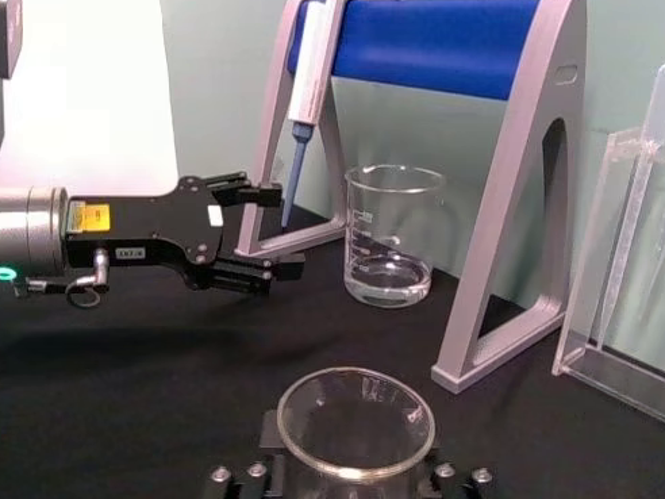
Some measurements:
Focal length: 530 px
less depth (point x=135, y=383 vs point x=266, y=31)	point x=135, y=383
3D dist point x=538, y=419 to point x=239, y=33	681mm
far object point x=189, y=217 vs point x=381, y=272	point x=381, y=272
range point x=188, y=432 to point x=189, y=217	142mm
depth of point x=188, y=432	345mm
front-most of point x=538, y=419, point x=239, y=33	point x=538, y=419
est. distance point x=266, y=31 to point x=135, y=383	544mm
